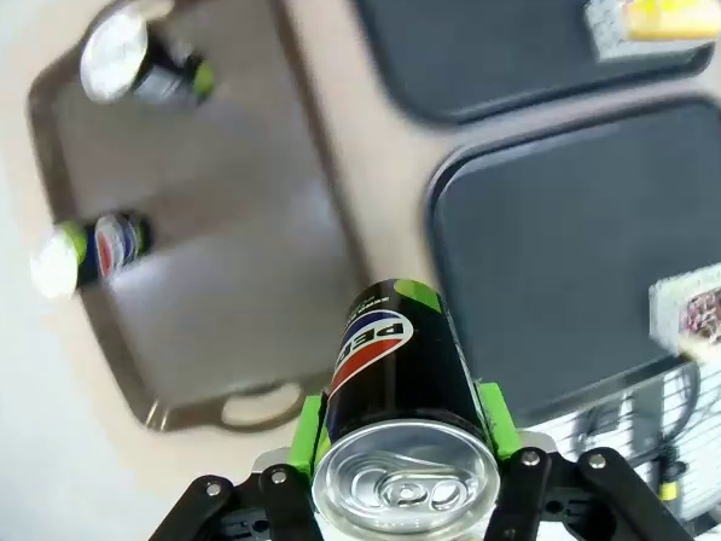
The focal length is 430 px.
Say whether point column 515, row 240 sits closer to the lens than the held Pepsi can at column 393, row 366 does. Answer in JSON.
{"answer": false}
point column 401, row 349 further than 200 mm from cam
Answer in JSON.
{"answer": false}
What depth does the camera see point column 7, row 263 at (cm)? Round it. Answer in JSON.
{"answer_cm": 40}
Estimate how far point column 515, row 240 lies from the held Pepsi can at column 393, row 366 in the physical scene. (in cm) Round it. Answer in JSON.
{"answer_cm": 27}
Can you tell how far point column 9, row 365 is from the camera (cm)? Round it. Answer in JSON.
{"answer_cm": 44}
